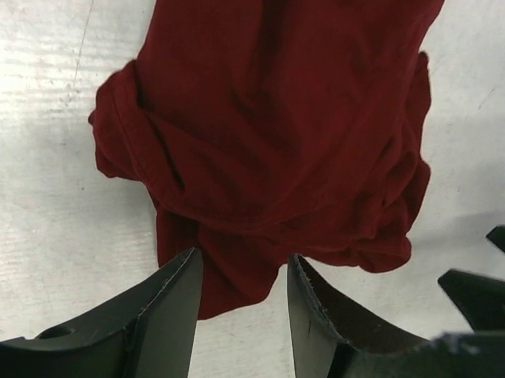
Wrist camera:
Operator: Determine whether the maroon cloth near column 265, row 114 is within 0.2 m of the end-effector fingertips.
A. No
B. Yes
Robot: B
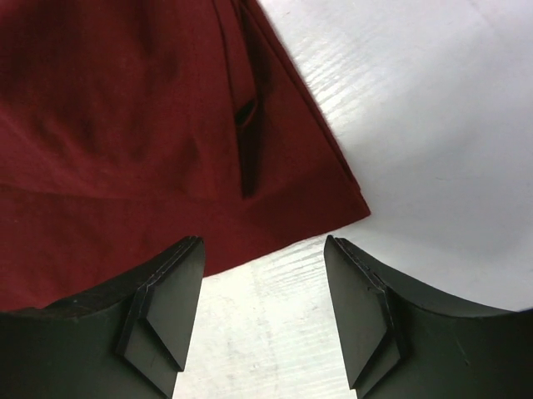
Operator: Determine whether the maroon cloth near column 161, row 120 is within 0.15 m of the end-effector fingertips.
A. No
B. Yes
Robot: B
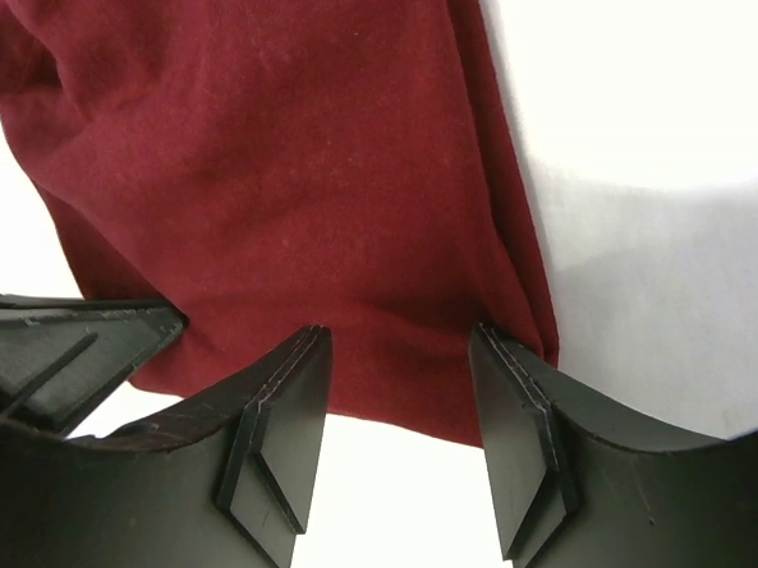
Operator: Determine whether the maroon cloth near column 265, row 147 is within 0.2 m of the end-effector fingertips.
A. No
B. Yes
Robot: B
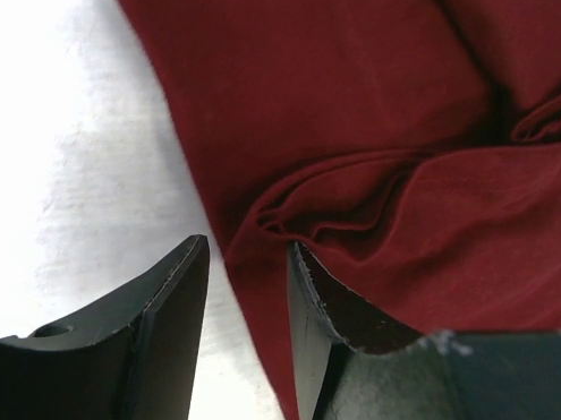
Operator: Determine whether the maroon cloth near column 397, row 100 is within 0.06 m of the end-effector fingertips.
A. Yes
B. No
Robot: B
